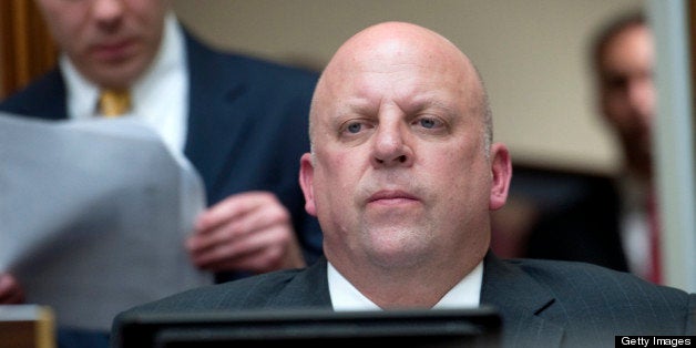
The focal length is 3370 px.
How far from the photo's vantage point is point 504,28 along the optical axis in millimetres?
10414

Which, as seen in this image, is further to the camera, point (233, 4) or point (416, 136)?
point (233, 4)

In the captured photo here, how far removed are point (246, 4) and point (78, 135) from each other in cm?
377

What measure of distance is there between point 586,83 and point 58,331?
15.2ft

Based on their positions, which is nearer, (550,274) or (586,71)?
(550,274)

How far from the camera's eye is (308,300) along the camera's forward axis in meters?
4.91

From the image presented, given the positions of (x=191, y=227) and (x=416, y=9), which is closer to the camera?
(x=191, y=227)

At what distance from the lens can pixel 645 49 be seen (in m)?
8.59

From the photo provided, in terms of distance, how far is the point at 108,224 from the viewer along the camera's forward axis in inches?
229

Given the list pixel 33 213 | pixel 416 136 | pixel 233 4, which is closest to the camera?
pixel 416 136

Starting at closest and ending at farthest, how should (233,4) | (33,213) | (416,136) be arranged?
(416,136), (33,213), (233,4)

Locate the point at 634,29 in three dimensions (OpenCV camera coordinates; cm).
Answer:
(75, -38, 885)

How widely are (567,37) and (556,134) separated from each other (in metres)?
0.39

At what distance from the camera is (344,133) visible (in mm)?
4809

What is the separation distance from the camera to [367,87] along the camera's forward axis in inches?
189

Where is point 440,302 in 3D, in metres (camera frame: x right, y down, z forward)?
(0.13, 0.18, 4.77)

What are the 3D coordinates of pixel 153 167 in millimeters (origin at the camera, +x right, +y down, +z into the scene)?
(-336, -11, 5828)

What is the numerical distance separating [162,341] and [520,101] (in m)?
7.43

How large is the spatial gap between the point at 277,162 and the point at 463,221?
1477 millimetres

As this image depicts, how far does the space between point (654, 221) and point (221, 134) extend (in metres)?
2.24

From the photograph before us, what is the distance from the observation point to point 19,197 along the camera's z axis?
5.73 m

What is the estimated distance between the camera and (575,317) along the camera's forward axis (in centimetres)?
476

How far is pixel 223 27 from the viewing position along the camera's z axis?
31.0 ft
